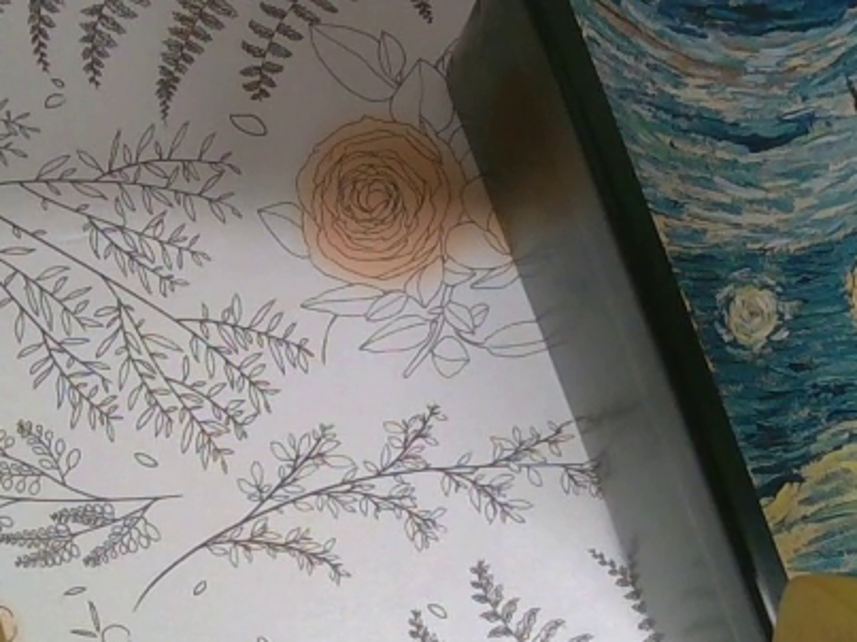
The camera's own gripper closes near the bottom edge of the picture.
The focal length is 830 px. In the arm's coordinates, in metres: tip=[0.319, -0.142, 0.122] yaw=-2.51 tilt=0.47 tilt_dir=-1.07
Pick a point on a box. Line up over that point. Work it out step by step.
Box: at (751, 124)
Going straight down, the gripper lands at: (358, 463)
Error right in the picture ≈ 0.053 m
Error up in the picture ≈ 0.061 m
Picture right, in the arm's axes = (cos(yaw), sin(yaw)) = (cos(-2.51), sin(-2.51)) = (-0.807, -0.590)
Picture up, in the arm's axes = (-sin(yaw), cos(yaw)) = (0.590, -0.807)
Move = error right * picture right + error up * picture up = 0.053 * (-0.807, -0.590) + 0.061 * (0.590, -0.807) = (-0.007, -0.080) m
Goal = tip + move = (0.319, -0.142) + (-0.007, -0.080) = (0.312, -0.222) m
Length of the move = sqrt((-0.007)^2 + (-0.080)^2) = 0.080 m
Lined up to begin with (within 0.02 m)? 0.080 >= 0.02, so no
